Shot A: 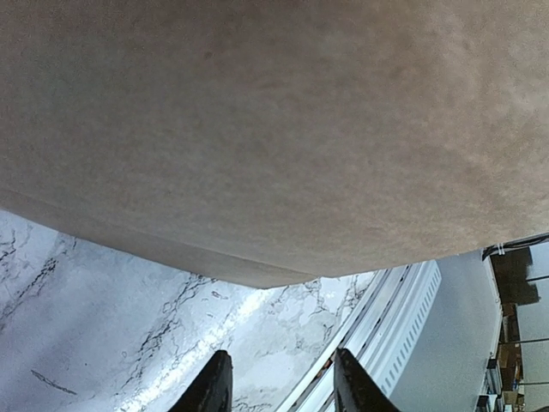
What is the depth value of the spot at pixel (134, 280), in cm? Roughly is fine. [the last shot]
16 centimetres
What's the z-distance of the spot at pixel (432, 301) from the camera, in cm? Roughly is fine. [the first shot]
37 centimetres
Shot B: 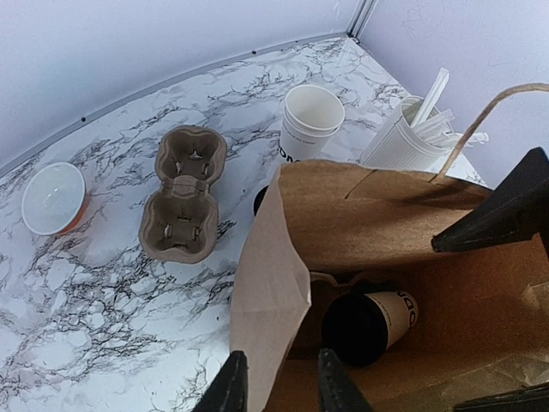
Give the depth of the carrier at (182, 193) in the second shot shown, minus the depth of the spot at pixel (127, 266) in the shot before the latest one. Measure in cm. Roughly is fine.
23 centimetres
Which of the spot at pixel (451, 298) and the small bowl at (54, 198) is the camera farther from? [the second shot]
the small bowl at (54, 198)
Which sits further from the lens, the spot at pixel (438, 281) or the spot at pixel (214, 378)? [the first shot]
the spot at pixel (438, 281)
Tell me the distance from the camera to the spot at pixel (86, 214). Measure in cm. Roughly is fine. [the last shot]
39 centimetres
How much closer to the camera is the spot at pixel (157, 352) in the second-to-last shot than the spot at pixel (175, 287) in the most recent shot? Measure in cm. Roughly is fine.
23 centimetres
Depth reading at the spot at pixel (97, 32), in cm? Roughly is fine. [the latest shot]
35 centimetres
